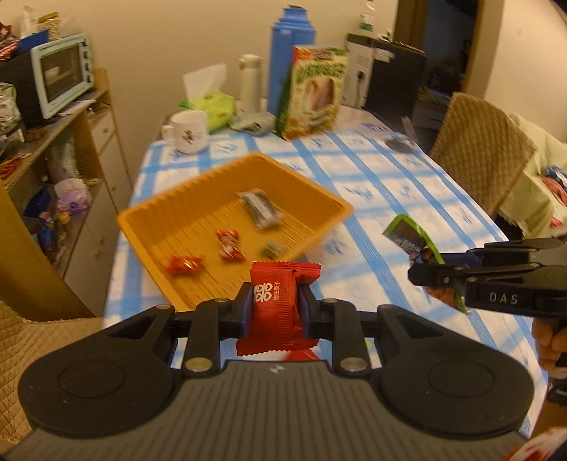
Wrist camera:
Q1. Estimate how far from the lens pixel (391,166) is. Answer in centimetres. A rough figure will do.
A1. 61 centimetres

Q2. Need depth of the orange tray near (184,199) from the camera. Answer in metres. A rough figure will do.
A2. 0.39 metres

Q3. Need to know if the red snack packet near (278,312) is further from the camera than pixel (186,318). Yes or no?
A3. yes

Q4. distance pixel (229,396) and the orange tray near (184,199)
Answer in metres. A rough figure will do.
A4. 0.37 metres

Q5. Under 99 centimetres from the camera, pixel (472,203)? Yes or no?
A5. yes

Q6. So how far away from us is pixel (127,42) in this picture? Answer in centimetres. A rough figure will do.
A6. 88 centimetres

